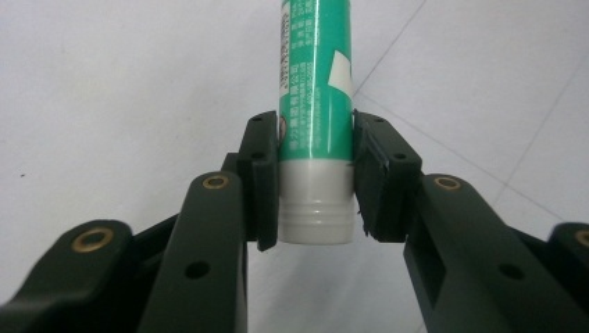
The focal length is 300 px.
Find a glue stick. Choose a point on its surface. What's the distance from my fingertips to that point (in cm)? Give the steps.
Where the fingertips would meet: pixel (307, 153), depth ~ 10.8 cm
Glue stick: pixel (316, 169), depth ~ 8.6 cm
Ahead = object depth - fingertip depth = 8.6 - 10.8 = -2.2 cm
Right of the fingertips ~ 0.1 cm
Down from the fingertips ~ 0.6 cm
Total distance = sqrt(ahead**2 + right**2 + down**2) = sqrt((-2.2)**2 + 0.1**2 + 0.6**2) = 2.3 cm
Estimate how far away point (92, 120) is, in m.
0.176
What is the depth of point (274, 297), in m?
0.147
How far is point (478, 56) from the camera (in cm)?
17.0
